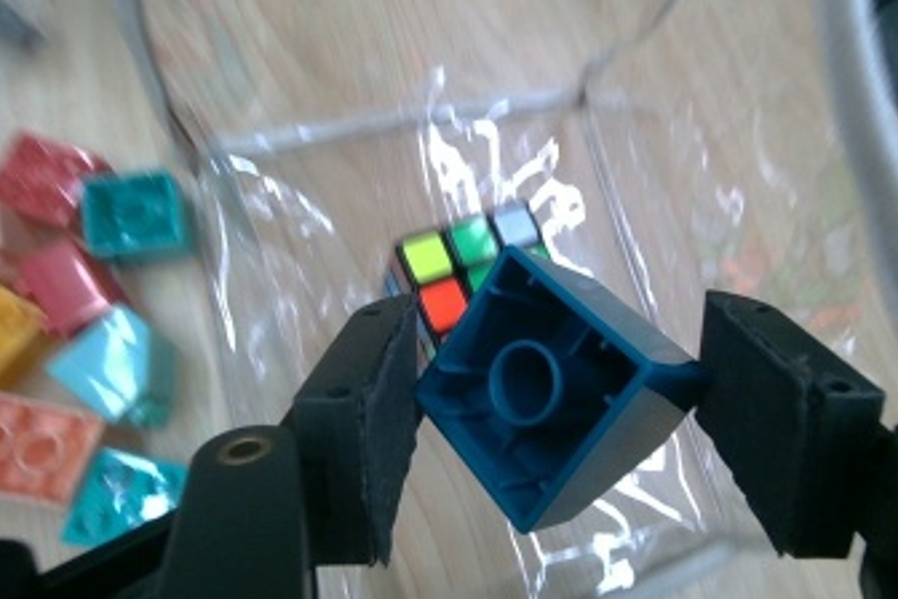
How wide is the small square teal toy brick @ (113, 367) where the fingers would close on it?
About 1.5 inches

